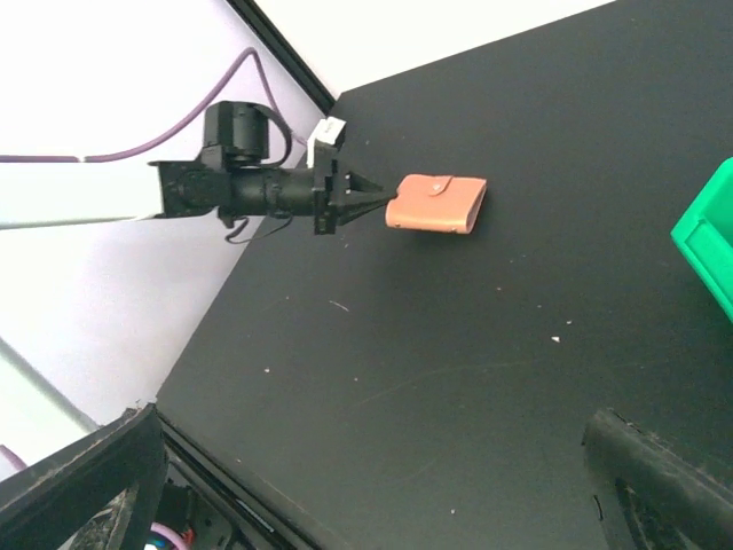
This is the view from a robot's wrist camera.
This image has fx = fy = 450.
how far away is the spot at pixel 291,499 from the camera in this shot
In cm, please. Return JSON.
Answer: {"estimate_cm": 45.1}
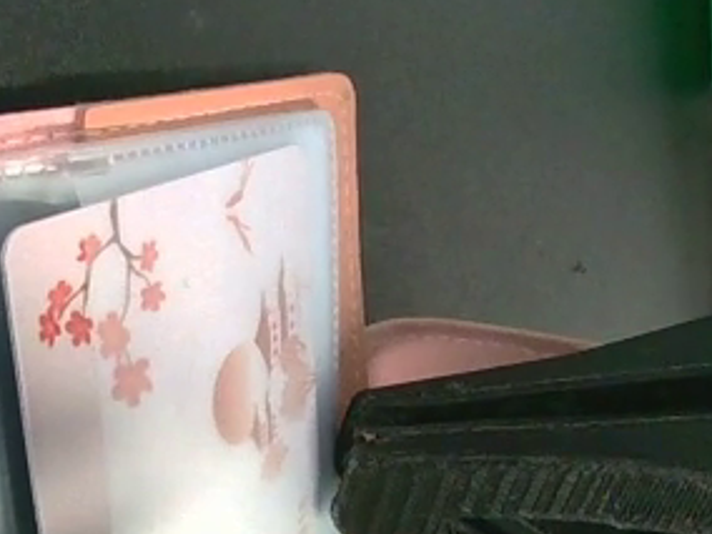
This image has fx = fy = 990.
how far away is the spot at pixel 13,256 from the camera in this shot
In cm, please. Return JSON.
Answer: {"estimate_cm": 8.7}
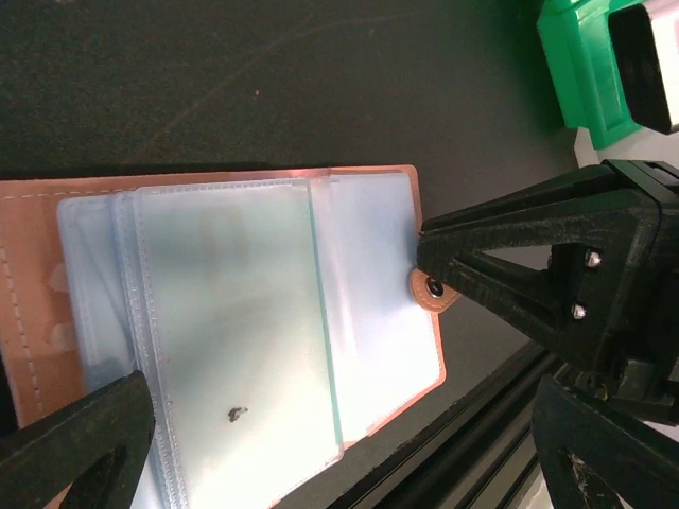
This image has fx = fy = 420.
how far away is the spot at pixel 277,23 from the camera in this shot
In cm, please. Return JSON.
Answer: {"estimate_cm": 13.7}
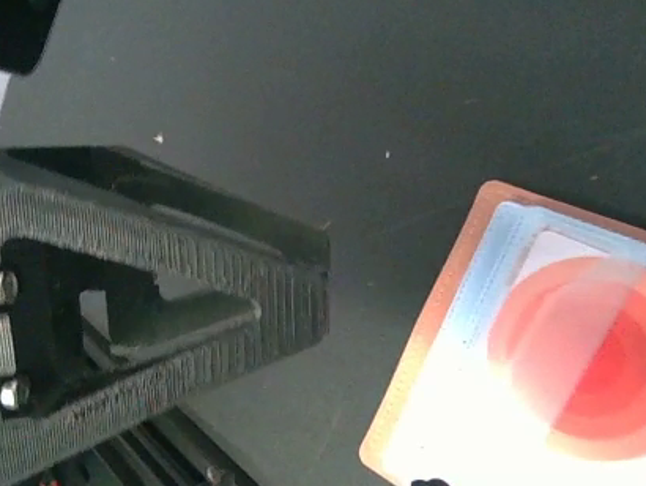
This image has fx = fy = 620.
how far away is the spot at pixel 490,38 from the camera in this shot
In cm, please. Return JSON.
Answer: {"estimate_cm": 22.1}
